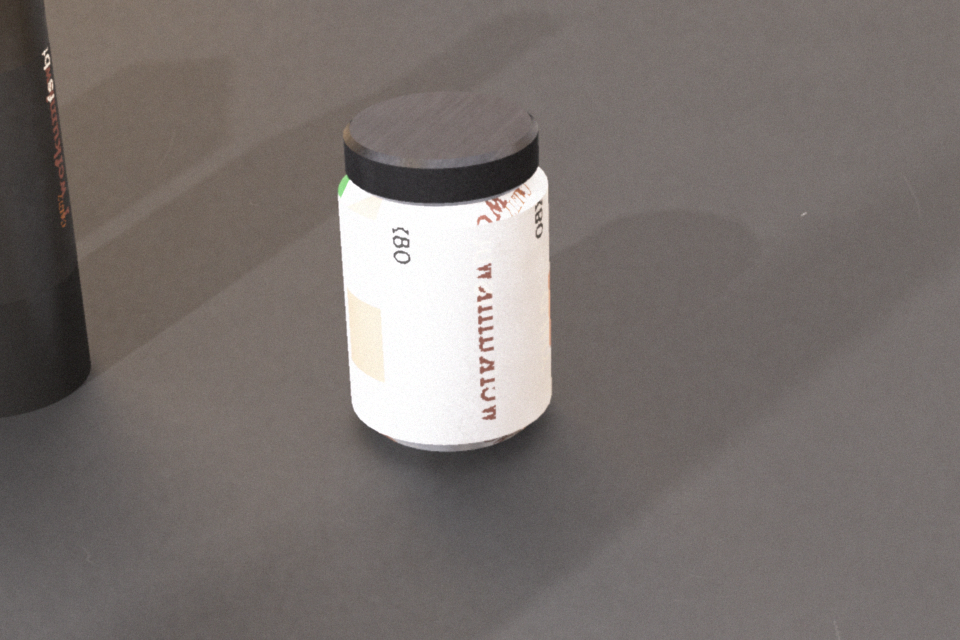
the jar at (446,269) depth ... 62 cm
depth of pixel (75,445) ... 66 cm
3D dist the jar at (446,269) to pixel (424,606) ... 10 cm
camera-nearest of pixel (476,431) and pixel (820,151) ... Pixel (476,431)
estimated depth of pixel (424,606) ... 58 cm
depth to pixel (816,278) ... 75 cm
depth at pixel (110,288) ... 76 cm
